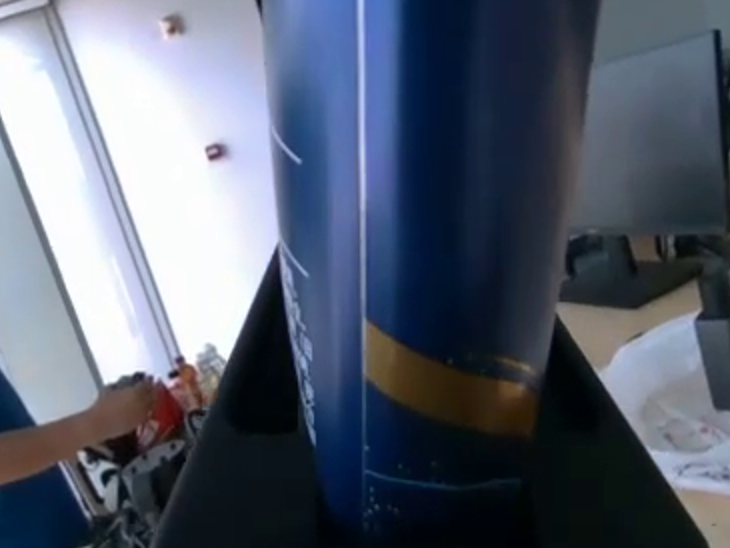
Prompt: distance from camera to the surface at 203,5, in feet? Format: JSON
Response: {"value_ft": 9.9}

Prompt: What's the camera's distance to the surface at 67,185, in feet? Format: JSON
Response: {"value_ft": 10.1}

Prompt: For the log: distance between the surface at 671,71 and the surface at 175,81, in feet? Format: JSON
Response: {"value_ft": 8.7}

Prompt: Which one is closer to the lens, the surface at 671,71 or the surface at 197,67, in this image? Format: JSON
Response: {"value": "surface at 671,71"}

